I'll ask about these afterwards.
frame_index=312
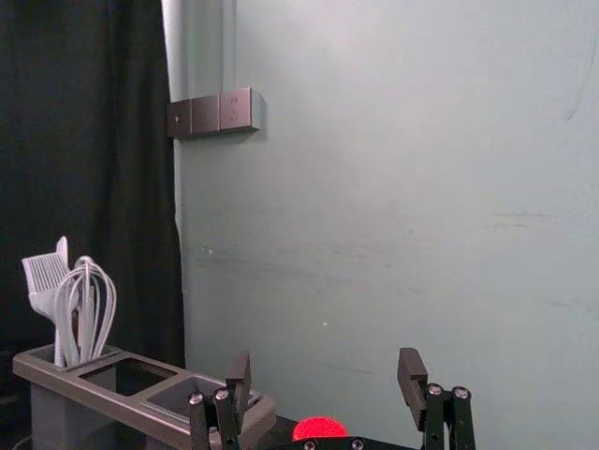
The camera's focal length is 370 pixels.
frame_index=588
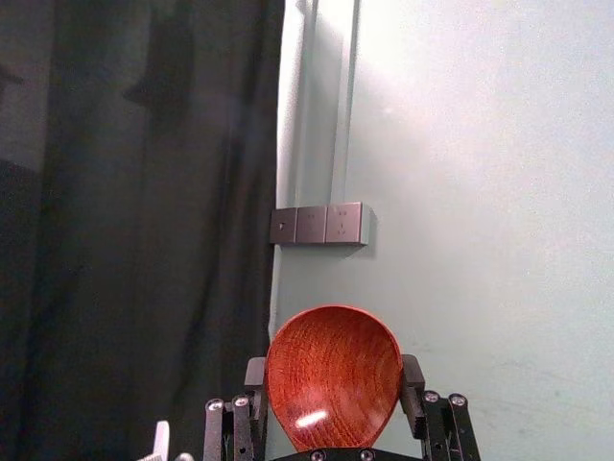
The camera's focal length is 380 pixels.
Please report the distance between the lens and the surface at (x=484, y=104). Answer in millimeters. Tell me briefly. The camera is 691 mm from the surface at (x=484, y=104).
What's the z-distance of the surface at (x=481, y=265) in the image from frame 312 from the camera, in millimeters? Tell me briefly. I'd estimate 646 mm.
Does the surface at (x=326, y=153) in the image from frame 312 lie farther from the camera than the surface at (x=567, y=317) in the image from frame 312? yes
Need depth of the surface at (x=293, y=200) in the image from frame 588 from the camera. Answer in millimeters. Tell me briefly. About 947 mm from the camera.
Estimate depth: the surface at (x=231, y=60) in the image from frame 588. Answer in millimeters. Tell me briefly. I'd say 929 mm.
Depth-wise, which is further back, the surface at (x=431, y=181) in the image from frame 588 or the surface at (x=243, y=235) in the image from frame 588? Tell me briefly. The surface at (x=243, y=235) in the image from frame 588 sits farther back.
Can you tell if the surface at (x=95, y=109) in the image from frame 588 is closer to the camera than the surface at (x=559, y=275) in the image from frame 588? no
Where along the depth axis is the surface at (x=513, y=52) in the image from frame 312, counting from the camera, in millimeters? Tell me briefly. The depth is 608 mm.
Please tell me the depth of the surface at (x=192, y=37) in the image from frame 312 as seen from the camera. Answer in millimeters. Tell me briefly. Maybe 926 mm.
